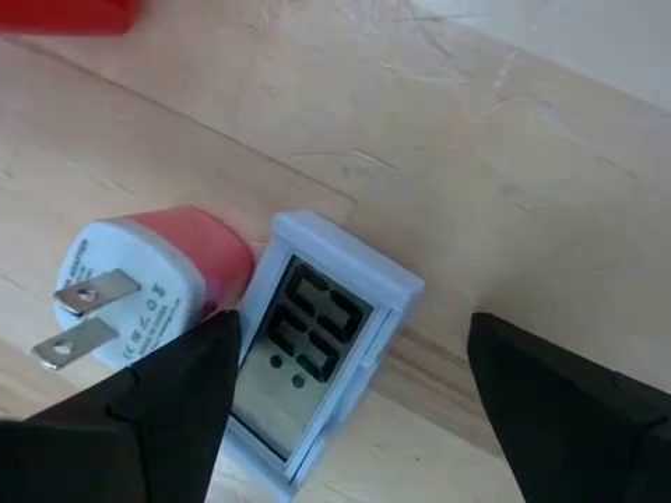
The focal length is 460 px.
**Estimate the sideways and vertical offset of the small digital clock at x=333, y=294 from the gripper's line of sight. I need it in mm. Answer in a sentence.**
Before approaching the small digital clock at x=333, y=294, the arm must first move 6 mm to the left and 13 mm up.

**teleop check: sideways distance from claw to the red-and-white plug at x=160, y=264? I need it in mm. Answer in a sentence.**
For the fingers to line up with the red-and-white plug at x=160, y=264, the hand should shift 40 mm to the left.

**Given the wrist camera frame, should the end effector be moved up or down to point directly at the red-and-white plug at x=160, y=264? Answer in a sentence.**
In the wrist camera image, pointing straight at the red-and-white plug at x=160, y=264 requires the gripper to move up.

